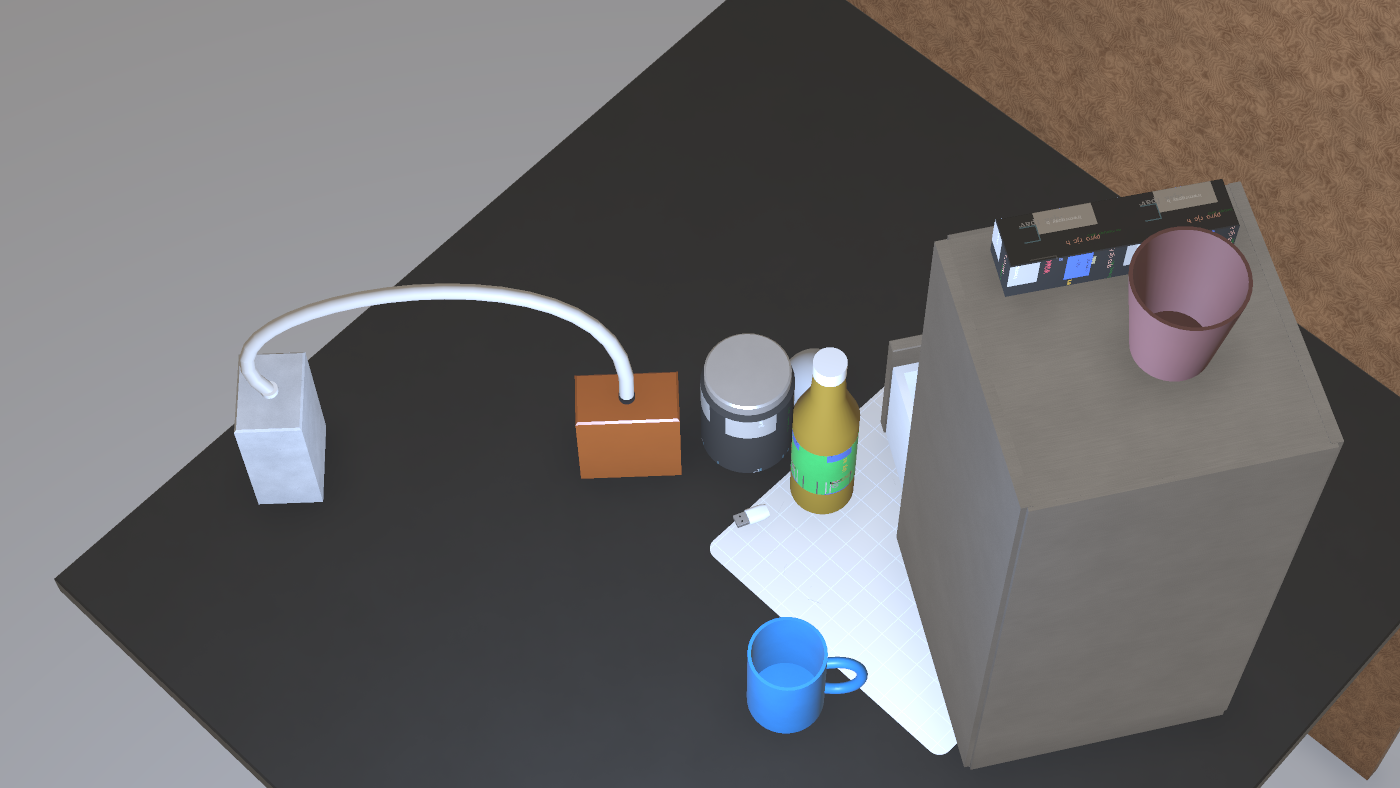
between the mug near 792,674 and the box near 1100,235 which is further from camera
mug
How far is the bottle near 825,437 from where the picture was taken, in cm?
228
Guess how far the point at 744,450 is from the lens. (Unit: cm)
238
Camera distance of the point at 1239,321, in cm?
192
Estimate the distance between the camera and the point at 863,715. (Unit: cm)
231
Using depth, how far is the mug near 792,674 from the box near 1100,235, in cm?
60
